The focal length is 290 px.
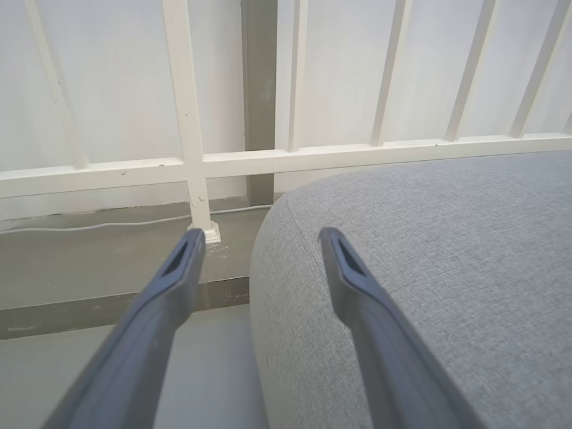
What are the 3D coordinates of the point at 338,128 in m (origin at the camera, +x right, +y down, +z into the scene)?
(0.154, -0.256, 0.887)

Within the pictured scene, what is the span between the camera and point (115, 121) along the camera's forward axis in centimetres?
69.3

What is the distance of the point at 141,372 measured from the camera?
2.32 inches

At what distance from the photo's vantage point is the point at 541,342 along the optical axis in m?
0.14

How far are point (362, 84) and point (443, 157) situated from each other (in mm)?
302

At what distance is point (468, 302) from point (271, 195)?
0.70 metres

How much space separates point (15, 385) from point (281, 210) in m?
0.52

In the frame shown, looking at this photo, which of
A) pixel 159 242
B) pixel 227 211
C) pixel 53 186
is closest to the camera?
pixel 53 186

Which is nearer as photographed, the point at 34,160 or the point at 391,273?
the point at 391,273

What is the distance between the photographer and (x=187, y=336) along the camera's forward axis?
0.51 m

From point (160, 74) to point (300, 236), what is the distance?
0.64 metres

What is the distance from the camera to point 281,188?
867 mm

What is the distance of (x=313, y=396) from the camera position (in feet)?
0.58

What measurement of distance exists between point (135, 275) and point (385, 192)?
0.48m

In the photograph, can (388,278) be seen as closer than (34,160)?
Yes

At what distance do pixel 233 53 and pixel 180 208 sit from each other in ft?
1.38

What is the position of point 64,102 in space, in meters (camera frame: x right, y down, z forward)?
(-0.369, -0.187, 0.438)

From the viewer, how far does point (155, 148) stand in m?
0.76

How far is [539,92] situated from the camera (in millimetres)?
687

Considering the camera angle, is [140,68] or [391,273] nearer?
[391,273]

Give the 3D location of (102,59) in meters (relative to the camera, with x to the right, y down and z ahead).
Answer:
(-0.423, -0.360, 0.620)

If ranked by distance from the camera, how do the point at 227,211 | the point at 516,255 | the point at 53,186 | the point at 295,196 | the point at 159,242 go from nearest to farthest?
the point at 516,255, the point at 295,196, the point at 53,186, the point at 159,242, the point at 227,211

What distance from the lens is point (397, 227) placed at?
22.9cm
